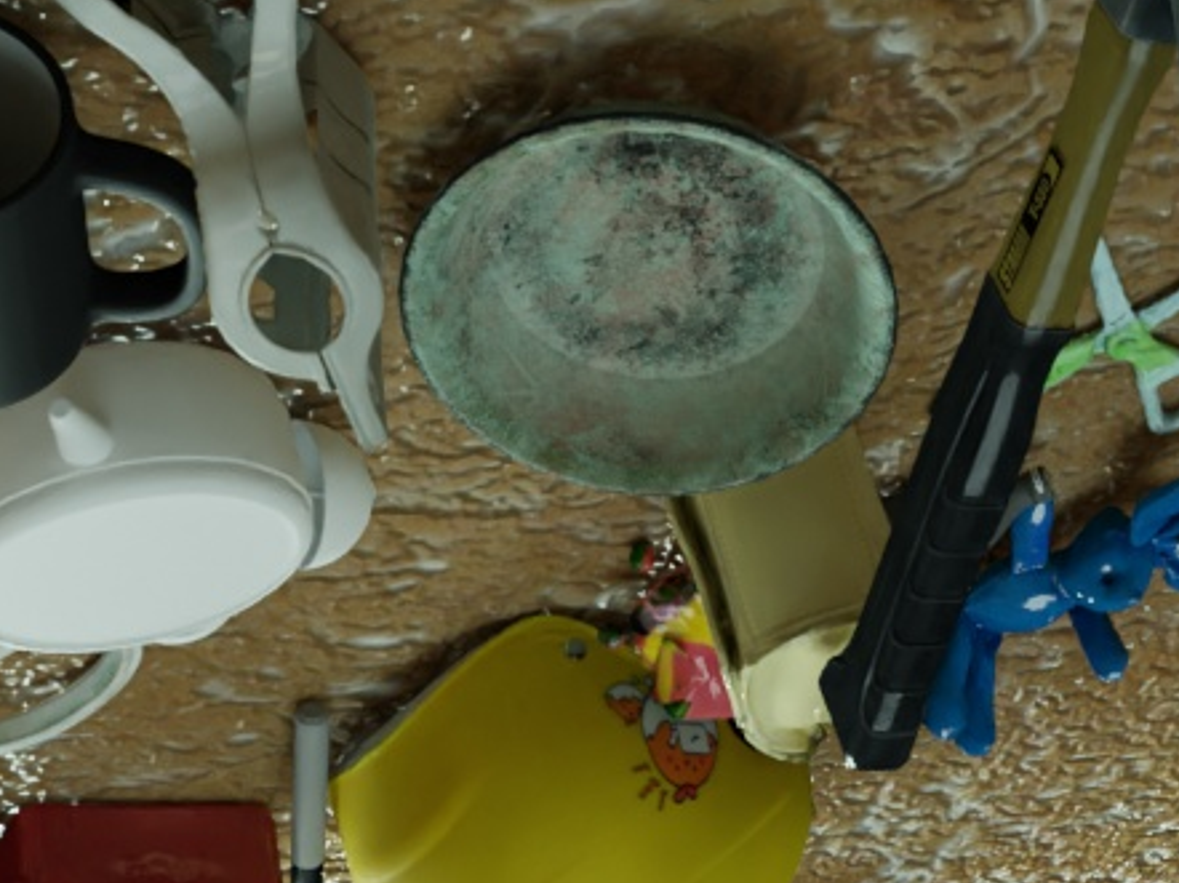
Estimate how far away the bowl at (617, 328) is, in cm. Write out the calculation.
Edge pixels: (399, 303), (898, 303)
Actual span ≈ 16.0 cm
Span in the image = 898 − 399 = 499 px
Focal length ≈ 2450 px
Distance from the camera = focal length × actual span / span in the image = 2450 × 16.0 / 499 = 78.6 cm
